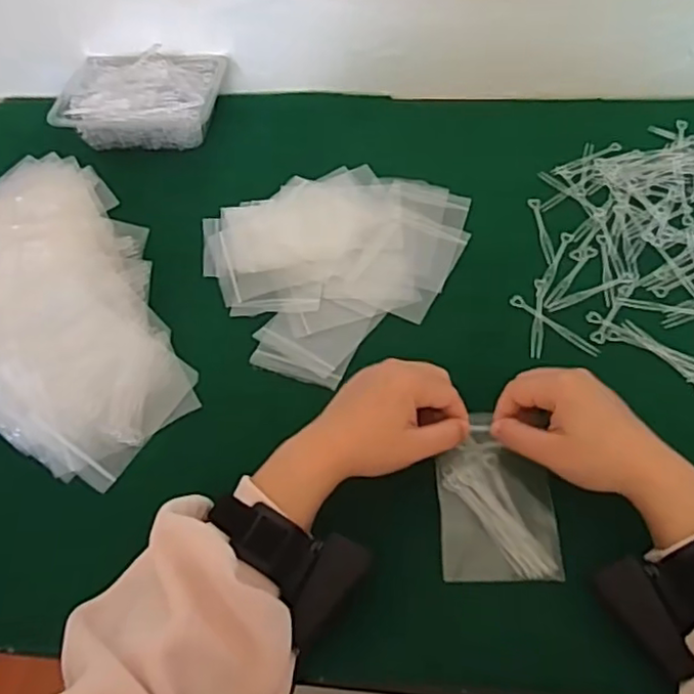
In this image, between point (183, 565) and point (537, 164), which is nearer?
point (183, 565)

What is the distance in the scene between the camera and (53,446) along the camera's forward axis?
499 millimetres

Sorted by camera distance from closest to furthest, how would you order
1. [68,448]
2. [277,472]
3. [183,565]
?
[183,565], [277,472], [68,448]

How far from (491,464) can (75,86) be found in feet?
2.02

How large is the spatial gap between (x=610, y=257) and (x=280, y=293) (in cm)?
30.4

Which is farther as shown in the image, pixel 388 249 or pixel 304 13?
pixel 304 13

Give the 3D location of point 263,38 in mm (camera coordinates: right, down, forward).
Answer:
(-97, -358, 742)

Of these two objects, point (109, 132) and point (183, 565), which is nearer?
point (183, 565)

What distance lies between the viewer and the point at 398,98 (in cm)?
75.7

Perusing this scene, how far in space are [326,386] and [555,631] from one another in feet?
0.81

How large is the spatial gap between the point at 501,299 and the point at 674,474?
0.21 metres

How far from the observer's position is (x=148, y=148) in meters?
0.72

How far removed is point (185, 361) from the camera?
556mm

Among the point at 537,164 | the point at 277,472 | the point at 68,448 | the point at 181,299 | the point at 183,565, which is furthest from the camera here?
the point at 537,164

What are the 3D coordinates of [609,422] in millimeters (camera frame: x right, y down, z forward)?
(173, 49, 432)

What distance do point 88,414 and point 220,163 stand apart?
321 mm

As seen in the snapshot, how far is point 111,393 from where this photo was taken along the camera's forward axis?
52.0cm

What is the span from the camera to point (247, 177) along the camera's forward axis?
67.9cm

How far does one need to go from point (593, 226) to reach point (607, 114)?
0.583ft

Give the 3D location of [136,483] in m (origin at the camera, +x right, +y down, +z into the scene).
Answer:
(-0.161, 0.104, 0.506)

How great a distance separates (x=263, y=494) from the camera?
0.42 meters

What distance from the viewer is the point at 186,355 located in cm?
56.0

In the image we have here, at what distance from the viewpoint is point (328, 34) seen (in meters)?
0.73
